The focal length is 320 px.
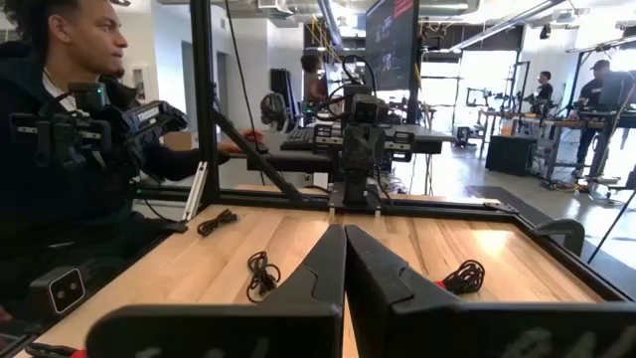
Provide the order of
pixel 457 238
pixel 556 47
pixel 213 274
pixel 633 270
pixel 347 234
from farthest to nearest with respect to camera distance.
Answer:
1. pixel 556 47
2. pixel 633 270
3. pixel 457 238
4. pixel 213 274
5. pixel 347 234

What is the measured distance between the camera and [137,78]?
4739 millimetres

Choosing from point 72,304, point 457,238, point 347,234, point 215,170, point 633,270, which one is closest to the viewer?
point 347,234

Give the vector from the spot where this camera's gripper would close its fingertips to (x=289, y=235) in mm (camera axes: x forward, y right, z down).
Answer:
(537, -64, 90)

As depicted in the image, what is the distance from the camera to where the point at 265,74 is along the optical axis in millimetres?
5239

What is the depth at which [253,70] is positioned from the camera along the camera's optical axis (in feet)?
17.170

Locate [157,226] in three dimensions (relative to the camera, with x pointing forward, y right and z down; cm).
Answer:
(65.8, -32.6, 9.2)

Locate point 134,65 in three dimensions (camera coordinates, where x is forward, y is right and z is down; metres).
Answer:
(4.697, -2.670, -1.703)

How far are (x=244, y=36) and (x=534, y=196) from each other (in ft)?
15.209

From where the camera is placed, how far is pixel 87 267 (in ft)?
1.457

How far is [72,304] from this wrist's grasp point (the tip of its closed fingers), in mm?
453

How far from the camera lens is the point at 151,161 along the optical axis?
2.845ft

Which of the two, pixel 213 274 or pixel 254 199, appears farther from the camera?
pixel 254 199

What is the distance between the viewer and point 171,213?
2.494ft

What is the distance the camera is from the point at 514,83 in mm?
4861

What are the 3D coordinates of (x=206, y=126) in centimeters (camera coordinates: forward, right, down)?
(75.6, -25.9, -12.8)

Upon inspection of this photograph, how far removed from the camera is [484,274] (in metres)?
0.497

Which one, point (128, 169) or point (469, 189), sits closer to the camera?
point (128, 169)

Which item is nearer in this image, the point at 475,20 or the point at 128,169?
the point at 128,169

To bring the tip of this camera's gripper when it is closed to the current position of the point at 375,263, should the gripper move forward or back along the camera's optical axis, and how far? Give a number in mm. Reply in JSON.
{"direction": "back", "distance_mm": 33}

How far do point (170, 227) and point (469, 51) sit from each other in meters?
5.525

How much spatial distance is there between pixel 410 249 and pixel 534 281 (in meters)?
0.196

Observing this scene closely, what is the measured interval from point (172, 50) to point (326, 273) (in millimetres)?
5755

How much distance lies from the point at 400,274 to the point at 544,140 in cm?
527.3

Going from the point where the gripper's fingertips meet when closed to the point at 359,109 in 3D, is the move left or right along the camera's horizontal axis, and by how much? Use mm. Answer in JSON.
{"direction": "right", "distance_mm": 69}

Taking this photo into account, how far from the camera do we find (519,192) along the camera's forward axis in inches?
147.50

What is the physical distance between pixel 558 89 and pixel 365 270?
6.073 meters
